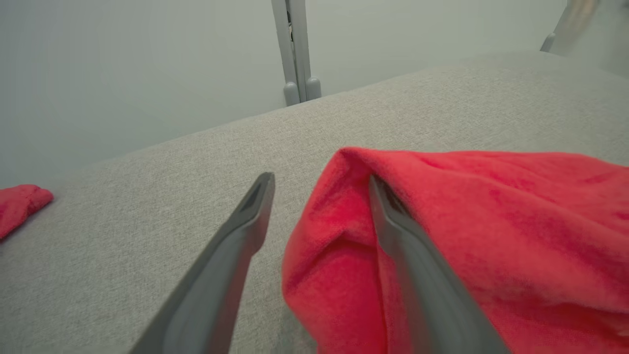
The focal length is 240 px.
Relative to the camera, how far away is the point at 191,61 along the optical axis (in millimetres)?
533

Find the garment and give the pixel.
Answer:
[491, 236]

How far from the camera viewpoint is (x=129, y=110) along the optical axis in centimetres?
54.8

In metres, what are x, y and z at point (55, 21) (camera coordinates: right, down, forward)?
(-0.468, -0.269, 0.401)

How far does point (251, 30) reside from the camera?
1.770 ft

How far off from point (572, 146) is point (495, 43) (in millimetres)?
800

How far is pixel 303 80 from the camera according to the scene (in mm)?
668

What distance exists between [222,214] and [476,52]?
0.982 meters

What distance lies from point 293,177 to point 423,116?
0.175m

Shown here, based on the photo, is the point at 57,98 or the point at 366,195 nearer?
the point at 366,195

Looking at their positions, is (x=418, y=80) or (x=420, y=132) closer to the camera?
(x=420, y=132)

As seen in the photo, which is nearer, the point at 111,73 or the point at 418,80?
the point at 418,80

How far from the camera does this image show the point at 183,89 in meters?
0.565

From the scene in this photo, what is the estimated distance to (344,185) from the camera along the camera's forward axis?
0.340ft

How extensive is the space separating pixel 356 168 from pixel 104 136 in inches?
27.41

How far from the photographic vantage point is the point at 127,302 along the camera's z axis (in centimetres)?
15.6

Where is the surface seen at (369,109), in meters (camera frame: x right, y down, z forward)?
(0.071, -0.077, 0.308)

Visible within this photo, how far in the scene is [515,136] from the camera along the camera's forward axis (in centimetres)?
24.6
